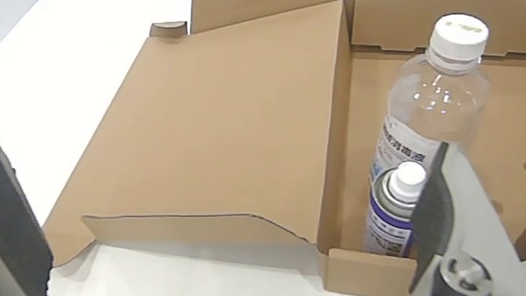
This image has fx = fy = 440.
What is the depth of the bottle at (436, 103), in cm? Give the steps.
Actual size ~ 5.6 cm
Opposite edges: (392, 87), (478, 118)
Size in pixels = sqrt((478 - 392)**2 + (118 - 87)**2) = 91 px
Distance = focal length * actual size / size in pixels = 440 * 5.6 / 91 = 27.1 cm
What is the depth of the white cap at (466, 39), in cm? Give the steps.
Actual size ~ 3.0 cm
Opposite edges: (433, 31), (485, 44)
Size in pixels = sqrt((485 - 433)**2 + (44 - 31)**2) = 54 px
Distance = focal length * actual size / size in pixels = 440 * 3.0 / 54 = 24.4 cm
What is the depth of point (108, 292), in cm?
37.4
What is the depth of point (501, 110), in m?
0.43
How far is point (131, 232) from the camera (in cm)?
35.7
